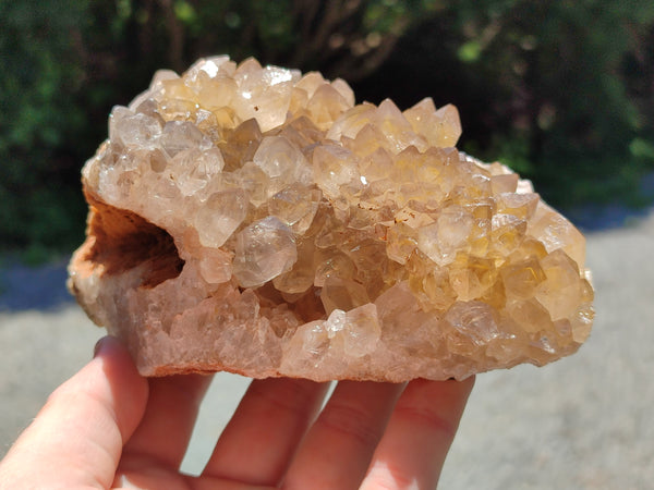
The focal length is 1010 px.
(1) Along its longest axis, how long is the mineral specimen near (317, 235)? Use millimeters. Leave out the unit.
Solution: 128
(2) Checking: how far is the mineral specimen near (317, 235) from my camera right now? Use millimeters. Leave out the unit.
Solution: 250
